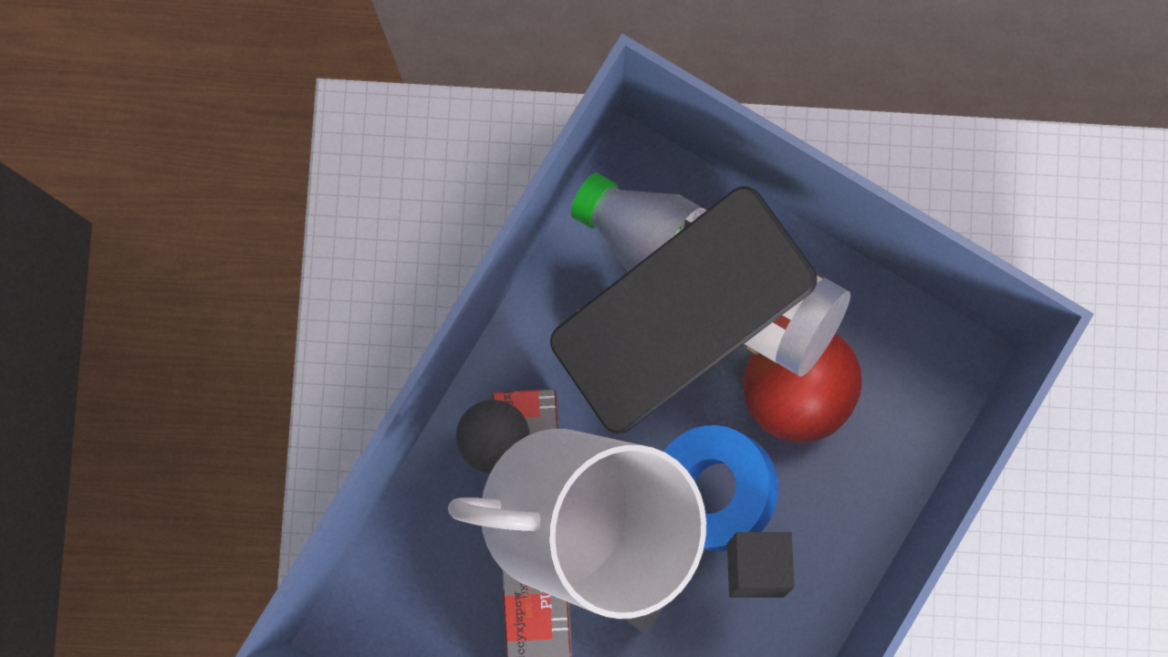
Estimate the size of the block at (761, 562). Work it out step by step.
Physical size ~ 3.6 cm
Edges: (761, 532), (761, 597)
Size in the image = 597 - 532 = 65 px
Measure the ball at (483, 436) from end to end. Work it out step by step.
Physical size ~ 4.0 cm
Edges: (463, 457), (514, 407)
Size in the image = sqrt((514 - 463)**2 + (457 - 407)**2) = 71 px
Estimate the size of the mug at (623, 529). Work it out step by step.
Physical size ~ 12.5 cm
Edges: (489, 476), (699, 560)
Size in the image = sqrt((699 - 489)**2 + (560 - 476)**2) = 226 px
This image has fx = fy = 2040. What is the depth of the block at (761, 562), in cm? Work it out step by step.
Depth = focal length * physical size / size in the image = 2040 * 3.6 / 65 = 113.0 cm
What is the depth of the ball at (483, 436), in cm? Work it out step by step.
Depth = focal length * physical size / size in the image = 2040 * 4.0 / 71 = 114.9 cm
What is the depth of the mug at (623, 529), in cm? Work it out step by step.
Depth = focal length * physical size / size in the image = 2040 * 12.5 / 226 = 112.8 cm
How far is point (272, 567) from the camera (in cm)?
201.6
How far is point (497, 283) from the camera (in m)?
1.201
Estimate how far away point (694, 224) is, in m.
1.139
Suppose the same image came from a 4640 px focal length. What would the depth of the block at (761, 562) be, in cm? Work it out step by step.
Depth = focal length * physical size / size in the image = 4640 * 3.6 / 65 = 257.0 cm
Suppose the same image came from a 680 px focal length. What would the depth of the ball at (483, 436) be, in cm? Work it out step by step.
Depth = focal length * physical size / size in the image = 680 * 4.0 / 71 = 38.3 cm
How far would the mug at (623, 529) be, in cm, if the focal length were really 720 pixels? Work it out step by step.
Depth = focal length * physical size / size in the image = 720 * 12.5 / 226 = 39.8 cm
